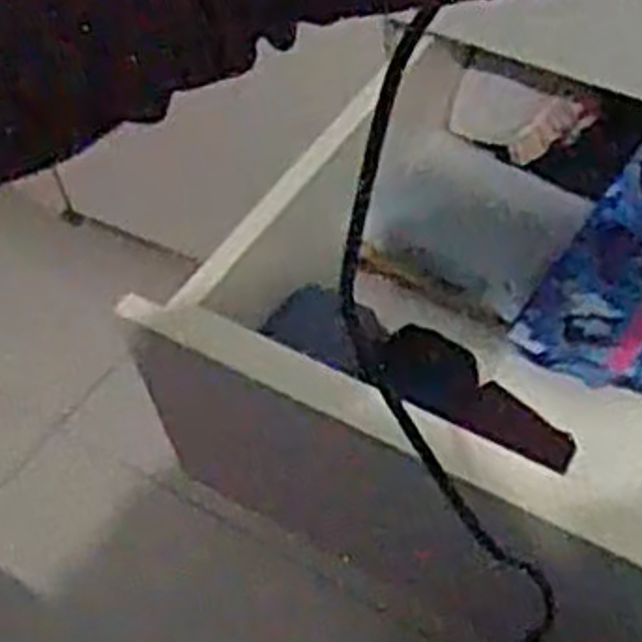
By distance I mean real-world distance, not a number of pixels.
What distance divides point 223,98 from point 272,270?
0.41 m

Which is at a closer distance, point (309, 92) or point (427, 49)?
point (427, 49)

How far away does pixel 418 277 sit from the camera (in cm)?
91.5

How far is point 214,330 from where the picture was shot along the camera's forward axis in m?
0.77

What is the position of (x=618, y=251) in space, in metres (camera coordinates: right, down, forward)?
(0.222, -0.052, 0.873)

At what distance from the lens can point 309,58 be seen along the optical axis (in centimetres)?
123.7

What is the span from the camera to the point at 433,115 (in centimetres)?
93.6

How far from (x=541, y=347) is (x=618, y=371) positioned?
0.06 metres

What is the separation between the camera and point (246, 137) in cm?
137.3

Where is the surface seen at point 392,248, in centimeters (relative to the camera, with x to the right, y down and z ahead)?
(5.6, -5.8, 93.4)

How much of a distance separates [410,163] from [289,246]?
0.12m

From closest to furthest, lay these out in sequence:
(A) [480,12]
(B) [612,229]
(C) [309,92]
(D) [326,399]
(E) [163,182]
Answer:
(D) [326,399] < (A) [480,12] < (B) [612,229] < (C) [309,92] < (E) [163,182]

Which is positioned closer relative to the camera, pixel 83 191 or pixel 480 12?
pixel 480 12

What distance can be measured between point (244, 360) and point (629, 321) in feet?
0.96

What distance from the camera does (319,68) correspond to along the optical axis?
1.25 metres

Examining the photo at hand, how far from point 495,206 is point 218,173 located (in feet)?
1.80

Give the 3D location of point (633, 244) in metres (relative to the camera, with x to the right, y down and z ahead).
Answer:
(0.235, -0.058, 0.877)

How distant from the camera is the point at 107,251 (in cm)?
146.0

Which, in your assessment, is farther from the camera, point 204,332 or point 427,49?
point 427,49

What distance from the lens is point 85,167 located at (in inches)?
55.39

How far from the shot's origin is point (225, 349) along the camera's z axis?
742mm

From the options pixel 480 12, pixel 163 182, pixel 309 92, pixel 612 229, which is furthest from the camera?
pixel 163 182

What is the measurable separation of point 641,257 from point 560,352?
10.0 cm
